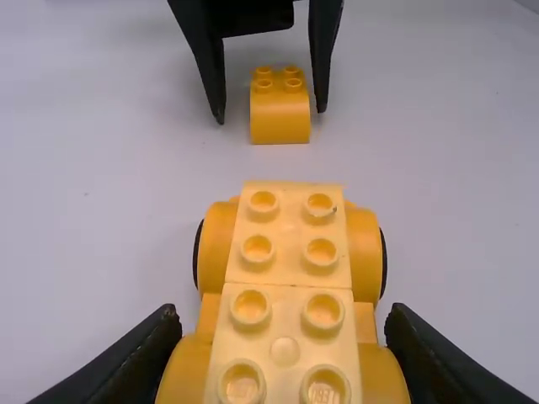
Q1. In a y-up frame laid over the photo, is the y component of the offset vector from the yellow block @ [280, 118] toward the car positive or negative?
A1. Negative

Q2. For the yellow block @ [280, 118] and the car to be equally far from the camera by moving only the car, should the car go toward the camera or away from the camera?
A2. Away from the camera

